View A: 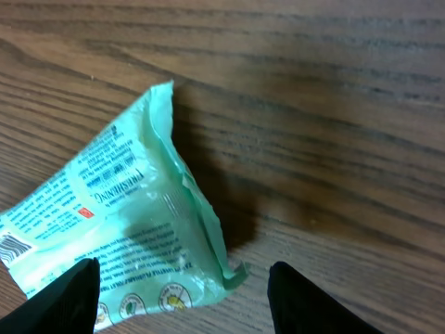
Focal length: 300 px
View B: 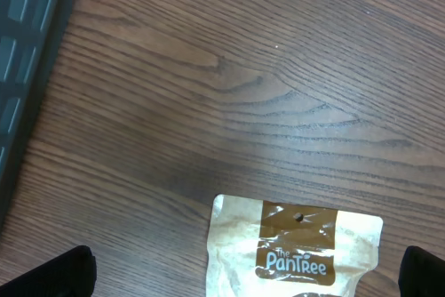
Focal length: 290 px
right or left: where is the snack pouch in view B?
right
